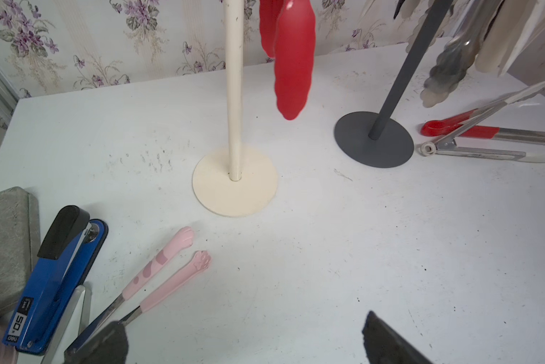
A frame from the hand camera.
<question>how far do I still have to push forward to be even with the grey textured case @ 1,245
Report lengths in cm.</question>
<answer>17.8 centimeters</answer>
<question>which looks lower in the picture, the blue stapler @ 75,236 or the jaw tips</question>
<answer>the jaw tips</answer>
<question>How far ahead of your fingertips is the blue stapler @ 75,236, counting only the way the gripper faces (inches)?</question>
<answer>7.1 inches</answer>
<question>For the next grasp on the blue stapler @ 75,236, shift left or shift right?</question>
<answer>left</answer>
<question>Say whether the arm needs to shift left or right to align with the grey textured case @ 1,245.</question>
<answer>left</answer>
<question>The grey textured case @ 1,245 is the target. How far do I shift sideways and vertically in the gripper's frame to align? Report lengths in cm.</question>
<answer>left: 30.1 centimeters / down: 9.9 centimeters</answer>
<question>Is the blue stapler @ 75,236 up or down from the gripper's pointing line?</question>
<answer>down</answer>
